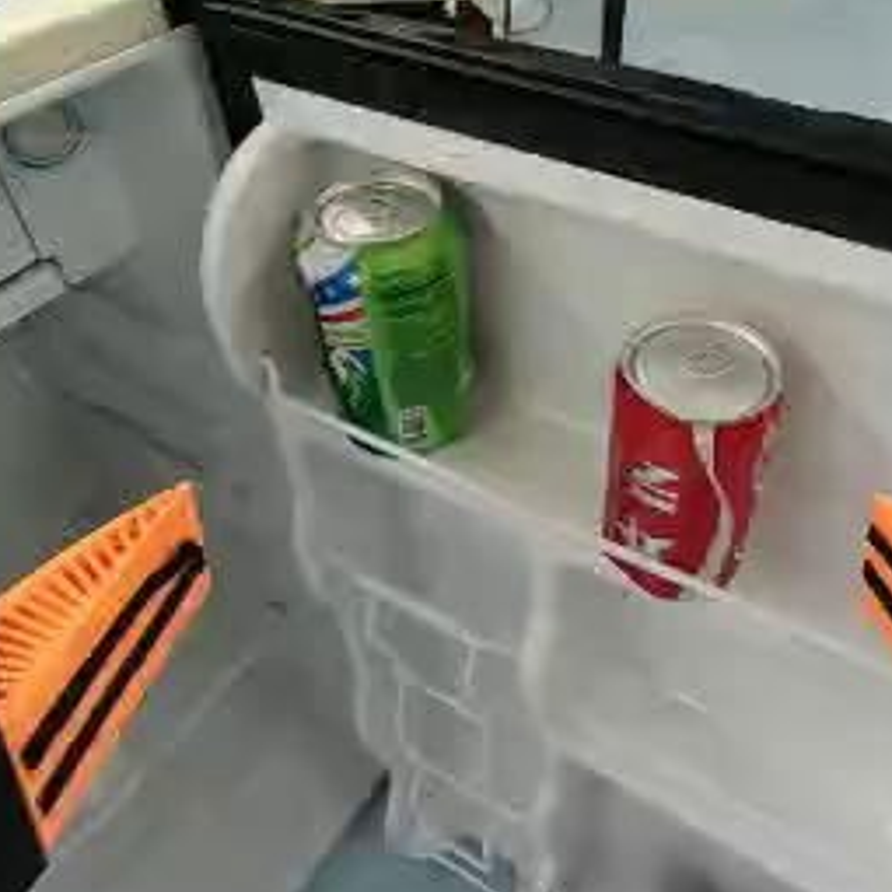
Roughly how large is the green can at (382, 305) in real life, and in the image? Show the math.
Physical size ≈ 11.8 cm
Edge pixels: (378, 159), (387, 438)
Size in the image = sqrt((387 - 378)^2 + (438 - 159)^2) = 279 px
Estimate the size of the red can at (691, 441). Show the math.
Physical size ≈ 9.4 cm
Edge pixels: (684, 576), (699, 321)
Size in the image = sqrt((699 - 684)^2 + (576 - 321)^2) = 255 px
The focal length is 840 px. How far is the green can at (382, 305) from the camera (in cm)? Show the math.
Depth = focal length * physical size / size in the image = 840 * 11.8 / 279 = 35.5 cm
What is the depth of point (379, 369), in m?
0.336
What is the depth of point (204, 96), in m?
0.386
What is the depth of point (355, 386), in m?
0.348
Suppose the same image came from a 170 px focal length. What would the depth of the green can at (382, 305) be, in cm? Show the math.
Depth = focal length * physical size / size in the image = 170 * 11.8 / 279 = 7.2 cm
